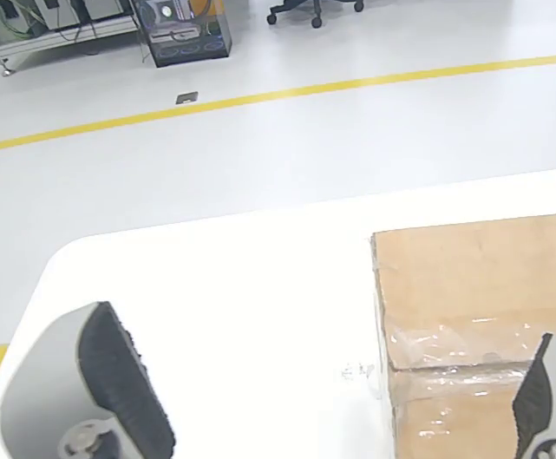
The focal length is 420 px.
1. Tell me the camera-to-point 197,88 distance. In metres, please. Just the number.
2.43
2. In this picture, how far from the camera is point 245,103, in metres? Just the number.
2.23
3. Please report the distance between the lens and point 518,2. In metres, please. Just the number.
2.74
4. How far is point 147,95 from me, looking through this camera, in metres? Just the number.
2.48
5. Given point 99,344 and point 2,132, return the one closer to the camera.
point 99,344
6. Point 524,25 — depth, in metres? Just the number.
2.46
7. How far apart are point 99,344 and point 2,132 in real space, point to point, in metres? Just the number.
2.81
